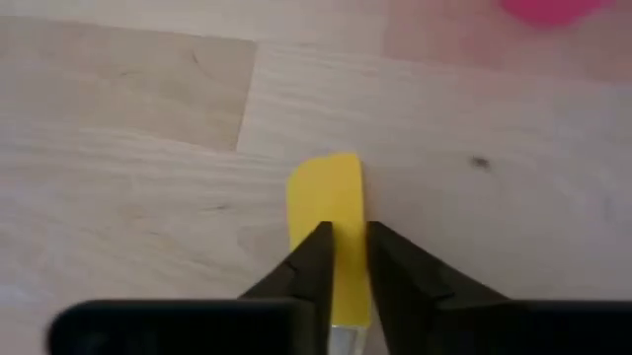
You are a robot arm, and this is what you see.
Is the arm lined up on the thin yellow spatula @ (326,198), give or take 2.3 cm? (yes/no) yes
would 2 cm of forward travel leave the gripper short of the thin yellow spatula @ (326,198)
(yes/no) no
